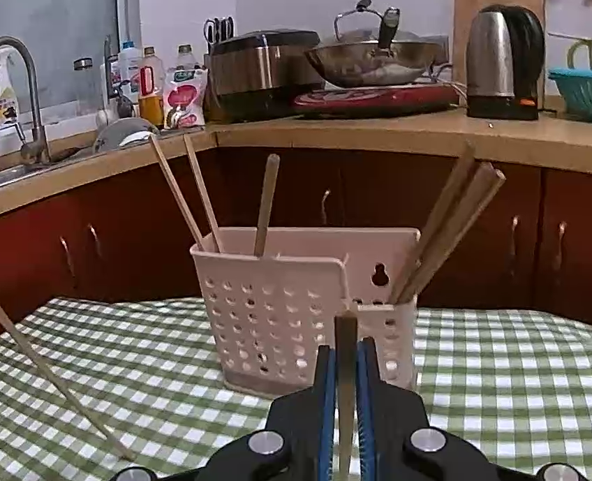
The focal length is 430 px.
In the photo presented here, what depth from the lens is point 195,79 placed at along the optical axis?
48.06 inches

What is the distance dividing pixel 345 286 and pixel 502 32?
25.95 inches

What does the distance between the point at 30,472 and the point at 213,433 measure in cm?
18.7

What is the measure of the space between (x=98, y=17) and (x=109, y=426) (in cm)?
157.4

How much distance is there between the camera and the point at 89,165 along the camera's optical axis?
76.9 cm

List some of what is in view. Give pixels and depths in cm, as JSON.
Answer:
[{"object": "basket", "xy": [270, 311], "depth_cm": 34.5}]

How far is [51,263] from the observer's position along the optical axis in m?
0.740

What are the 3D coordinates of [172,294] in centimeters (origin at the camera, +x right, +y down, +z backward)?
(-29.0, 12.3, -97.2)

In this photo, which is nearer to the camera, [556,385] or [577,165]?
[556,385]

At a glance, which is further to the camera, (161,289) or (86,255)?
(161,289)

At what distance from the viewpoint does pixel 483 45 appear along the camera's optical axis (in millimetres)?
715

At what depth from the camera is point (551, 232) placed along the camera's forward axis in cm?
54.4

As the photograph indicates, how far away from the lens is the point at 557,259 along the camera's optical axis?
0.545m

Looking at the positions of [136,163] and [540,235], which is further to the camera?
[136,163]

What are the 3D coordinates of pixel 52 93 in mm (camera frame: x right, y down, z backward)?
(-903, -535, -1323)

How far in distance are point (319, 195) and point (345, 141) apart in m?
0.138

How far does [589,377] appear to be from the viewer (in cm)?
32.6

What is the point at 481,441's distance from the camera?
0.293 metres
